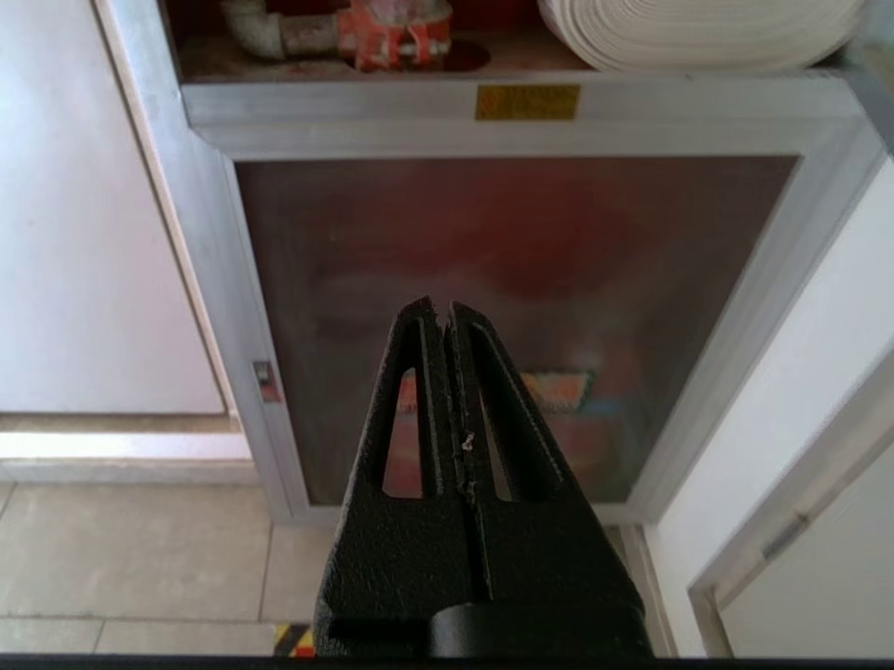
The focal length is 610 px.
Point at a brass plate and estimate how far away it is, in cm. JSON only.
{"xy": [527, 100], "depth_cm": 55.6}
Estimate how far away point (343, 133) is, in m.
0.579
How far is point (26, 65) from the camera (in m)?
0.749
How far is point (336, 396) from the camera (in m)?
0.861
